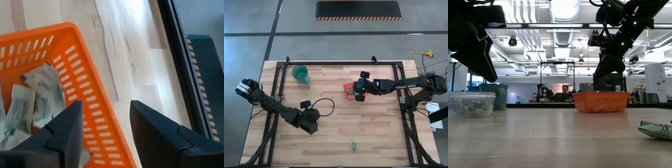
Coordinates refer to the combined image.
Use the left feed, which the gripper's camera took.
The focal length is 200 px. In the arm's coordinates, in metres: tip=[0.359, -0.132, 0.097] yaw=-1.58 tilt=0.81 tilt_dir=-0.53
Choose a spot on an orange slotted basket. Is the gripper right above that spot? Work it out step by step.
Orange slotted basket: at (1, 44)
Where the gripper would land: (51, 126)
Offset right in the image ~ -0.057 m
Offset up in the image ~ 0.050 m
Image right, in the arm's axes = (cos(yaw), sin(yaw)) = (cos(-1.58), sin(-1.58)) = (-0.009, -1.000)
Image up, in the arm's axes = (-sin(yaw), cos(yaw)) = (1.000, -0.009)
Move = offset right * image right + offset up * image up = -0.057 * (-0.009, -1.000) + 0.050 * (1.000, -0.009) = (0.051, 0.057) m
Target = tip + move = (0.359, -0.132) + (0.051, 0.057) = (0.410, -0.075) m
Distance to move = sqrt(0.051**2 + 0.057**2) = 0.076 m
Lined up (within 0.02 m)? 0.076 >= 0.02, so no
